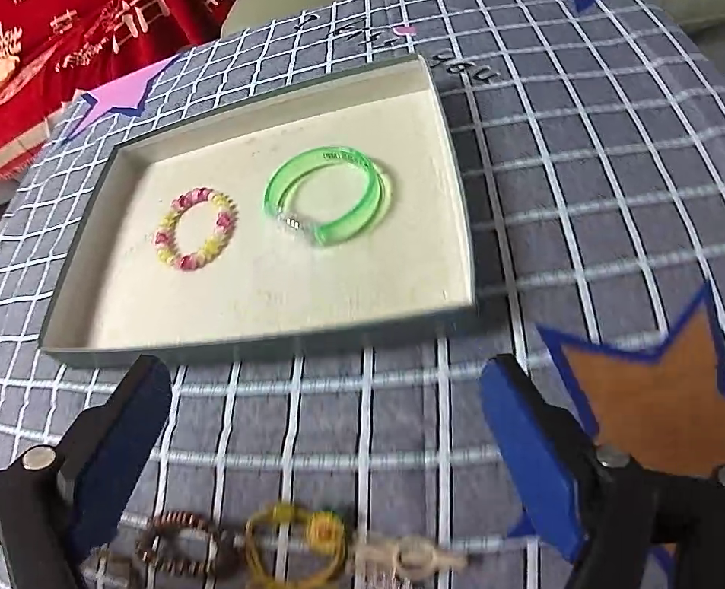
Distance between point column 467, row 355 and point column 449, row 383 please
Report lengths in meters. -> Approx. 0.017 m
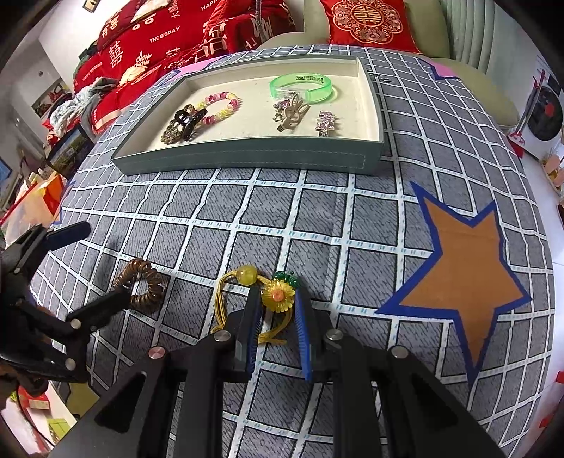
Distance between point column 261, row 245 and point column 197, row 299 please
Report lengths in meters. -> Approx. 0.058 m
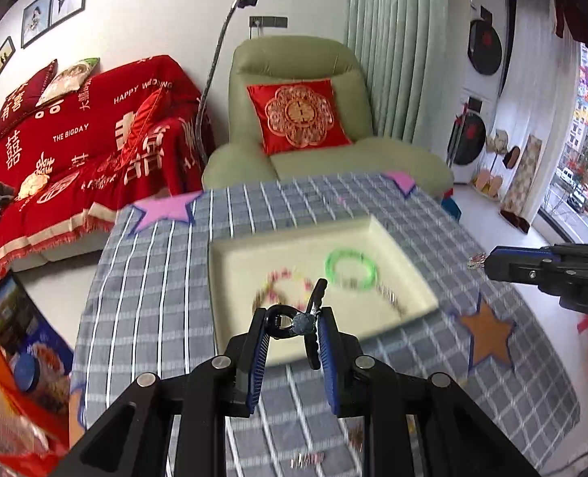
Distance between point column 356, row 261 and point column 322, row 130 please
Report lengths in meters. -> Approx. 0.835 m
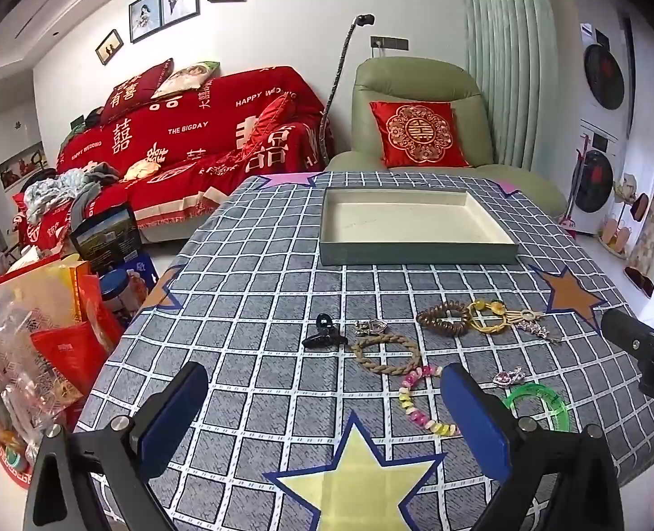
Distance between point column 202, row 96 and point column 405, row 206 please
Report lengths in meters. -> Approx. 1.648 m
